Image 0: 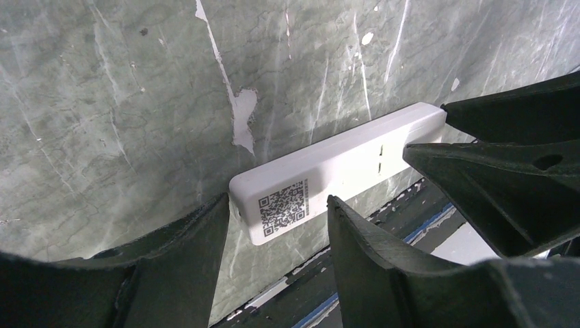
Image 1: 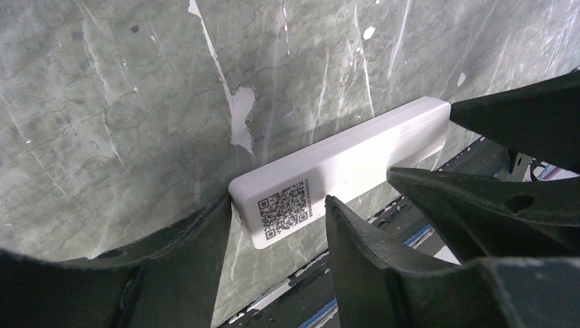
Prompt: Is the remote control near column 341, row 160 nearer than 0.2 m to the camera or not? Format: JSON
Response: {"result": true}

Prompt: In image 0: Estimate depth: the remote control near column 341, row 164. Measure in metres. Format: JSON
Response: {"result_m": 0.159}

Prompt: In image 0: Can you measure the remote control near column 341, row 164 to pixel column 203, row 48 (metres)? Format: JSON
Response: {"result_m": 0.089}

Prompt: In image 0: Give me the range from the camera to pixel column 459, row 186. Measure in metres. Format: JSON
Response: {"result_m": 0.164}

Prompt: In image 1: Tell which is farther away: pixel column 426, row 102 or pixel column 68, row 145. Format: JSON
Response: {"result": "pixel column 426, row 102"}

